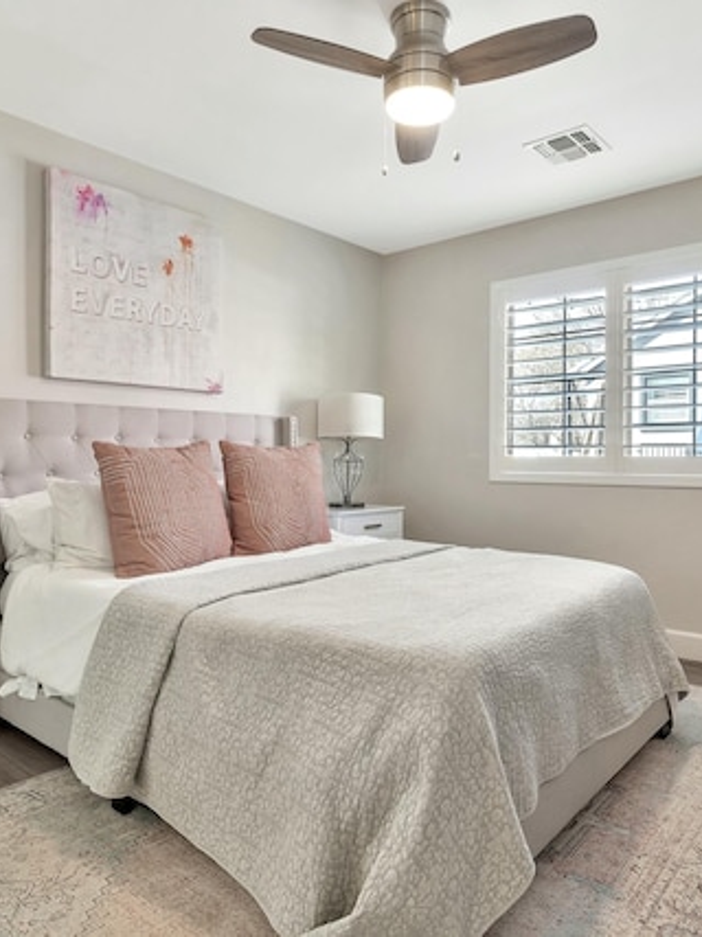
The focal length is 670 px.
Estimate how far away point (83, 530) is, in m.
2.48
